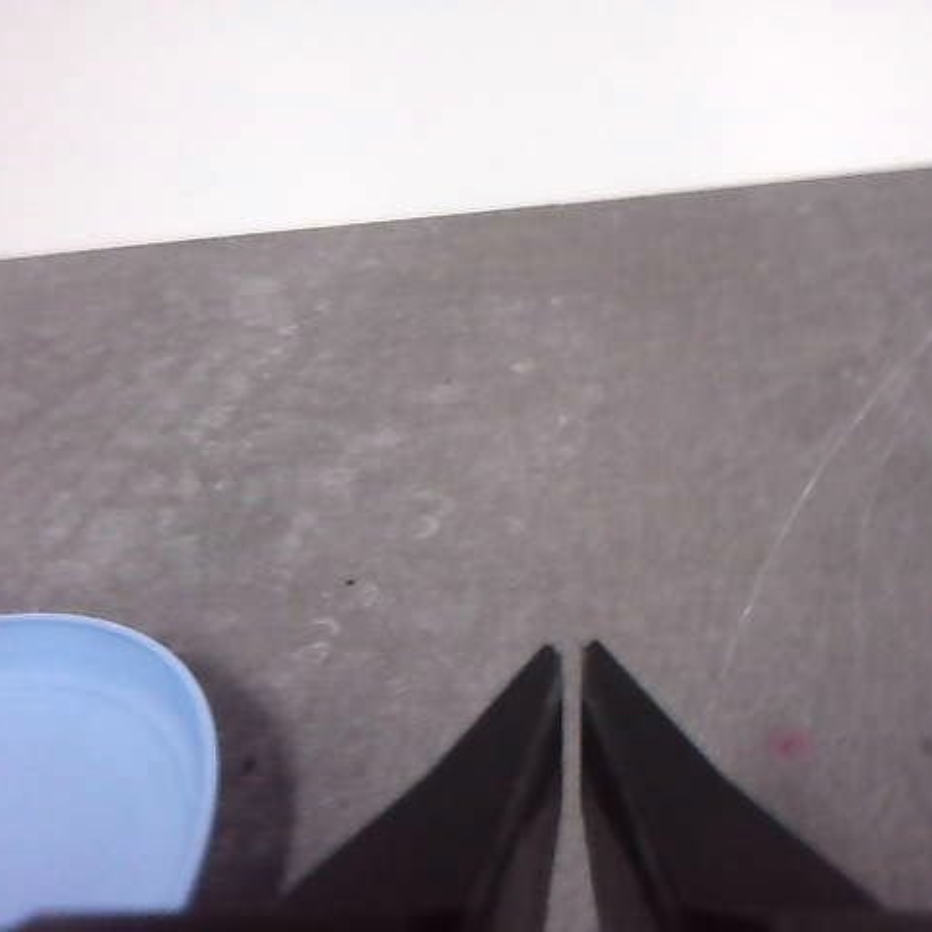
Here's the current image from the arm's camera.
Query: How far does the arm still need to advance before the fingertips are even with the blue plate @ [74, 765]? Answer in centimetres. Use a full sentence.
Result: Only counting the approach direction, the blue plate is forward of the fingertip plane by 11.5 centimetres.
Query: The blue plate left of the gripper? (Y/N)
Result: Y.
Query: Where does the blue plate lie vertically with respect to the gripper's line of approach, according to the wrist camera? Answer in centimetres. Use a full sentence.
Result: Measured in the wrist cam image, the blue plate's vertical distance from the end effector's aim line is 11.3 centimetres down.
